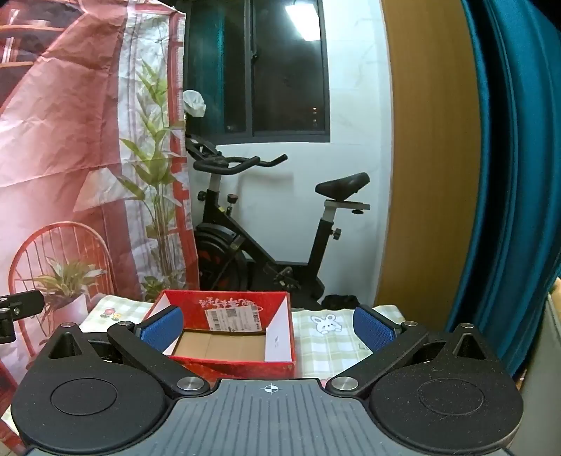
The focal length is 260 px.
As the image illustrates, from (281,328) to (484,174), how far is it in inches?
28.44

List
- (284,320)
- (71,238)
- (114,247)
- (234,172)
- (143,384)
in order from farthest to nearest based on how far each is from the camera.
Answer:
(234,172)
(114,247)
(71,238)
(284,320)
(143,384)

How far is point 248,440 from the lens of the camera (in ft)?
0.131

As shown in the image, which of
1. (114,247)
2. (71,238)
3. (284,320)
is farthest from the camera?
(114,247)

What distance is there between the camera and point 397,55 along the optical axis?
1.870 ft

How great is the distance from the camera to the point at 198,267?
1447 millimetres

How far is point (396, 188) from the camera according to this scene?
712mm

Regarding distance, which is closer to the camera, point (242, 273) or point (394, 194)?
point (394, 194)

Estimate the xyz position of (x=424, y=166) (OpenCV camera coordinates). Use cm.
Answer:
(46.6, -23.5, 65.7)

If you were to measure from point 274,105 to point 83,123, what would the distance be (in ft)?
3.751

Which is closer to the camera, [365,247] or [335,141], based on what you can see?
[335,141]

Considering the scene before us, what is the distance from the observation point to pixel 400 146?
0.669m

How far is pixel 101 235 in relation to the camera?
76.5 cm

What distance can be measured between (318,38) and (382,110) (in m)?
0.654

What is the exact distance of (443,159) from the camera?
2.047ft

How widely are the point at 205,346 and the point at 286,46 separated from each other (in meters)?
1.669

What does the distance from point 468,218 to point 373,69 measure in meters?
0.949

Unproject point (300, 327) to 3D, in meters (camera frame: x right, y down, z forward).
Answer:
(0.086, 0.218, 0.674)

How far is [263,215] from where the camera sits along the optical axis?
5.082 ft

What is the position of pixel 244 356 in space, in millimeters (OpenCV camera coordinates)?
(-54, 256, 569)

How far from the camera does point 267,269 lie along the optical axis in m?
1.110

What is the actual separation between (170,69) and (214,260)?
1000 mm

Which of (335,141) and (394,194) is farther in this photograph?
(335,141)
